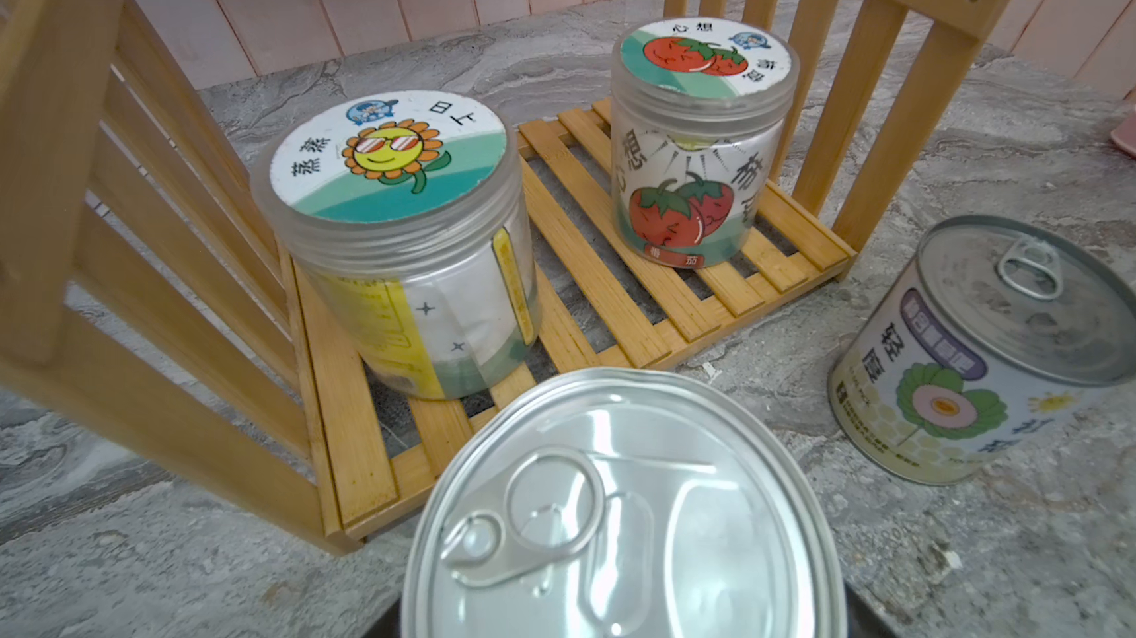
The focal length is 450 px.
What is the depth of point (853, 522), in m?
0.186
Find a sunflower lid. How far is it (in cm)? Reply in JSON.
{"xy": [388, 158], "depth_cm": 14.4}
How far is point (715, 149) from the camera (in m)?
0.185
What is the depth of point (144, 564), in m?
0.169
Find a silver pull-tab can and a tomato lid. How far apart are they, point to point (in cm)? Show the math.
Silver pull-tab can: at (618, 539), depth ≈ 8.2 cm
Tomato lid: at (704, 59), depth ≈ 18.6 cm
Difference in the image plane ≈ 14.6 cm
Depth difference = 18.6 - 8.2 = 10.4 cm
Straight-line distance = sqrt(difference in the image plane^2 + depth difference^2) = sqrt(14.6^2 + 10.4^2) = 17.9 cm
